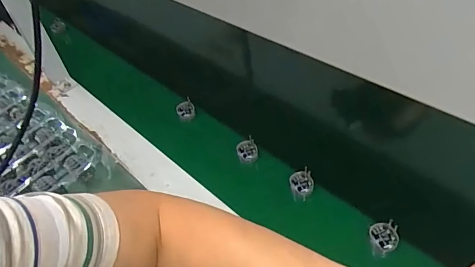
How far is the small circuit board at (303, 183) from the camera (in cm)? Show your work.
Edges: (305, 166), (305, 200)
True span: about 4.0 cm
Span in the image = 200 - 166 = 34 px
Focal length: about 400 px
Depth = focal length * true span / span in the image = 400 * 4.0 / 34 = 47.1 cm
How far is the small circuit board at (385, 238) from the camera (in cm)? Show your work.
Edges: (383, 221), (383, 257)
True span: about 3.6 cm
Span in the image = 257 - 221 = 36 px
Depth = focal length * true span / span in the image = 400 * 3.6 / 36 = 40.0 cm
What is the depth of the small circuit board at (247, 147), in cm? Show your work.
Edges: (249, 135), (249, 163)
True span: about 3.6 cm
Span in the image = 163 - 135 = 28 px
Depth = focal length * true span / span in the image = 400 * 3.6 / 28 = 51.4 cm
